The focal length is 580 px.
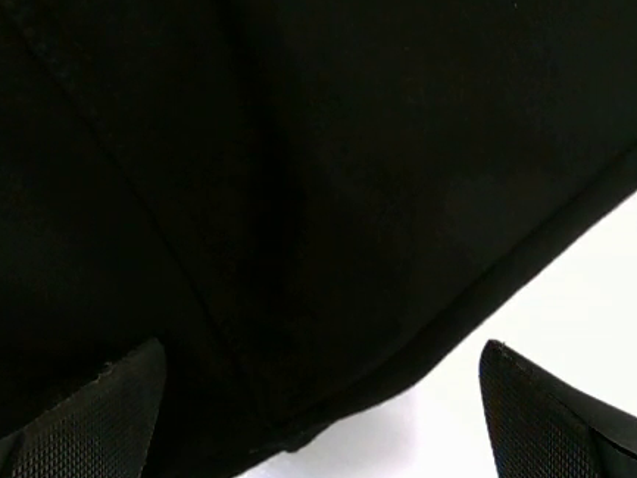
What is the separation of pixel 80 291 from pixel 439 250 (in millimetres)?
103

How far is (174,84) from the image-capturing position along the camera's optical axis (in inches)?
5.56

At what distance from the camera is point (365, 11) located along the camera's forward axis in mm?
152

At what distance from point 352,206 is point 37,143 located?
79 mm

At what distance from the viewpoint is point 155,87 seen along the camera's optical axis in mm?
140

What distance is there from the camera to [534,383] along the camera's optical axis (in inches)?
4.20

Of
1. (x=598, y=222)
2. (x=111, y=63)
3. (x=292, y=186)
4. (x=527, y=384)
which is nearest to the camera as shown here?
(x=527, y=384)

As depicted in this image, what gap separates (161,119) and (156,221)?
25 millimetres

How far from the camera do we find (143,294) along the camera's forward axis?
149mm

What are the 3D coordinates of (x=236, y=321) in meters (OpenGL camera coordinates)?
(-0.023, -0.023, -0.159)

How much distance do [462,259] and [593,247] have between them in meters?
0.059

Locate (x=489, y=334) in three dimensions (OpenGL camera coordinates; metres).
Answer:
(0.060, -0.034, -0.198)

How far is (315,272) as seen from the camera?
16.5 centimetres

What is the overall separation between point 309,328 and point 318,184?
0.139ft

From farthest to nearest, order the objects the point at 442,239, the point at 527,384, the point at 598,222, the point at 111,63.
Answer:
the point at 598,222
the point at 442,239
the point at 111,63
the point at 527,384

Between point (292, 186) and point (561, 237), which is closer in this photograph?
point (292, 186)

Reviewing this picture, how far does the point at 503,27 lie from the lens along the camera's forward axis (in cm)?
16.9

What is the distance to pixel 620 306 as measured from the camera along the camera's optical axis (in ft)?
0.726

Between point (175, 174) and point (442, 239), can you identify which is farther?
point (442, 239)

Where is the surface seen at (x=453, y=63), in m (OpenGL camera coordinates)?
(0.038, 0.049, -0.165)

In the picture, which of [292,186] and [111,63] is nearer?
[111,63]

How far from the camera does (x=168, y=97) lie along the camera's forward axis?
14.1 centimetres

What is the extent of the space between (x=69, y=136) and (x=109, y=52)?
21 millimetres
